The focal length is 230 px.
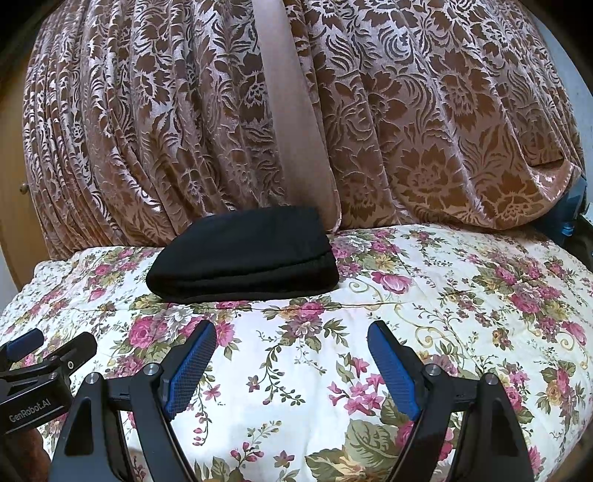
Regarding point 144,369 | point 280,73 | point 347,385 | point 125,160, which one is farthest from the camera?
point 125,160

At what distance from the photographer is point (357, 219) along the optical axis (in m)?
0.554

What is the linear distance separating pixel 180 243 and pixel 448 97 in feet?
2.126

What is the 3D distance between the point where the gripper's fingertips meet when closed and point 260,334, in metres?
0.146

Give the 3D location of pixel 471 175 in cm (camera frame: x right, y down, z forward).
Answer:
(43.1, -19.9, 39.5)

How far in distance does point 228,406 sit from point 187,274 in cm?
19.6

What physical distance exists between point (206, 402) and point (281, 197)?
18.73 inches

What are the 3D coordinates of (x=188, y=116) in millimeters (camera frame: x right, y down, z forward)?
(-228, -311, 393)

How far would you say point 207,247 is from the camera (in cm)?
35.3

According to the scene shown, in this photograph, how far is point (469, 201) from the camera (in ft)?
1.359

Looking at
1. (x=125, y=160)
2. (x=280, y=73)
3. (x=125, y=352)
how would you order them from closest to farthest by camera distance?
(x=125, y=352) < (x=280, y=73) < (x=125, y=160)

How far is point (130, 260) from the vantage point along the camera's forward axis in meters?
0.505

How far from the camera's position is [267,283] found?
31.7cm

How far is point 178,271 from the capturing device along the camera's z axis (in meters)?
0.304

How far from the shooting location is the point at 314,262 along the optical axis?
31.4 cm

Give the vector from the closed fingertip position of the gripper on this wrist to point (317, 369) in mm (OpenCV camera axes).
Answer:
(25, 77, 83)

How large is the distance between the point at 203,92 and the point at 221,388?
1.795ft

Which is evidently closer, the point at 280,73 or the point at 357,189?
the point at 280,73

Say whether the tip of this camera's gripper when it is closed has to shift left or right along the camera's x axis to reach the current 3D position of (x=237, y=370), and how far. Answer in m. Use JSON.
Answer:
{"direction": "left", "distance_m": 0.058}

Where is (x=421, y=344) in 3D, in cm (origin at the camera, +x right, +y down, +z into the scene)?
(15.1, 10.0, 22.1)

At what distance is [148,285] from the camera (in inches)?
11.94

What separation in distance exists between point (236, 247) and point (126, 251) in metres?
0.463

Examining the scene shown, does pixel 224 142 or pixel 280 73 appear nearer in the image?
pixel 280 73

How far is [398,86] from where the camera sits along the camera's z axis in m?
0.353

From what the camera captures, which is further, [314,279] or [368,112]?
[368,112]

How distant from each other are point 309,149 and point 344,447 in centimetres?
45.9

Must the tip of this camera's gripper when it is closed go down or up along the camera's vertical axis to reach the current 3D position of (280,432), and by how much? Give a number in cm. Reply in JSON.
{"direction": "down", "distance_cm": 11.2}
